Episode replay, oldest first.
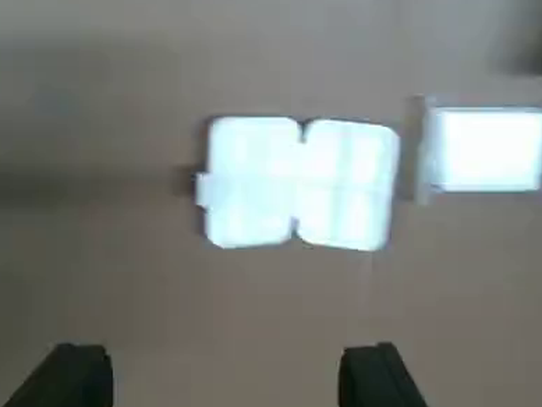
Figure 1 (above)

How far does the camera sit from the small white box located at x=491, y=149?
Approximately 45.4 cm
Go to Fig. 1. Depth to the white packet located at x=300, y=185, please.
Approximately 45.9 cm
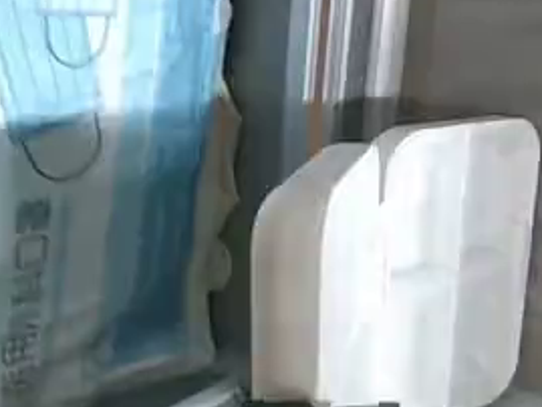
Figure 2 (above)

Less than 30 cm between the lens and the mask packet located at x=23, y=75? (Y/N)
Y
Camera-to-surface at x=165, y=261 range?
Approximately 29.9 cm
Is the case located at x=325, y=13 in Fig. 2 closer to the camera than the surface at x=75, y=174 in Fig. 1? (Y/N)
Y
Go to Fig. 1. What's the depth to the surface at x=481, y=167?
Approximately 45.8 cm
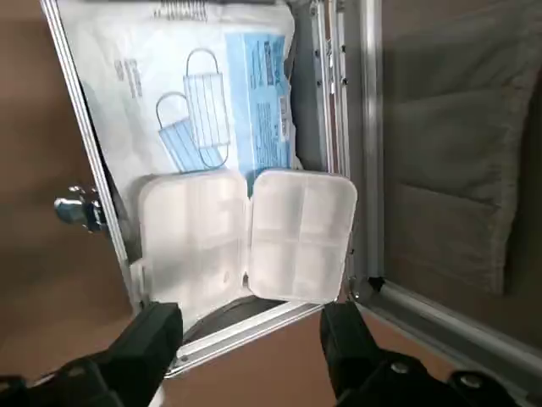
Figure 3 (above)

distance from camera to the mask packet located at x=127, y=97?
Approximately 19.6 cm
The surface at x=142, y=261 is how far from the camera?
Approximately 20.4 cm
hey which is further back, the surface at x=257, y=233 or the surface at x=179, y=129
The surface at x=257, y=233
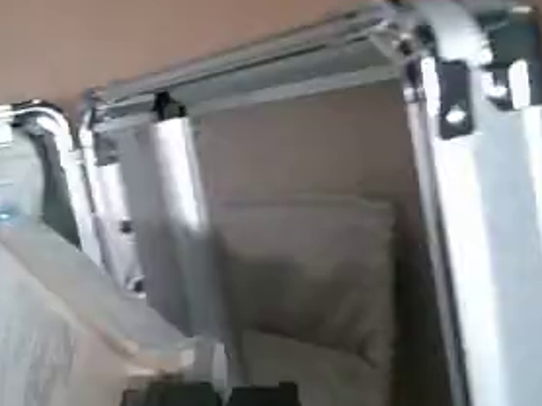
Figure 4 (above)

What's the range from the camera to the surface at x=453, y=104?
Approximately 12.6 cm
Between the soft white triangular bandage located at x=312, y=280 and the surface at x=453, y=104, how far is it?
Approximately 9.7 cm
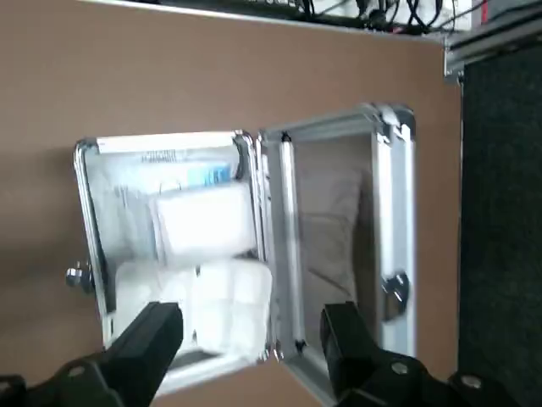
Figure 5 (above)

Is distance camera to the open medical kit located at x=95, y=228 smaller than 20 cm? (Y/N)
N
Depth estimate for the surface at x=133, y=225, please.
Approximately 31.8 cm
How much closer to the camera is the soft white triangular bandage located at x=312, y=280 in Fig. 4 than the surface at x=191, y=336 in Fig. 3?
3.4 cm
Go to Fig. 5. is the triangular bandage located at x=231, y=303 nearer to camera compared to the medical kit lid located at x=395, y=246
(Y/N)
N
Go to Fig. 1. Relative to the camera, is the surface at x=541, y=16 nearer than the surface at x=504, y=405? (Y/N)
Y
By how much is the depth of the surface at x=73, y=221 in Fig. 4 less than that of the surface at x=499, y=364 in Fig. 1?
30.0 cm
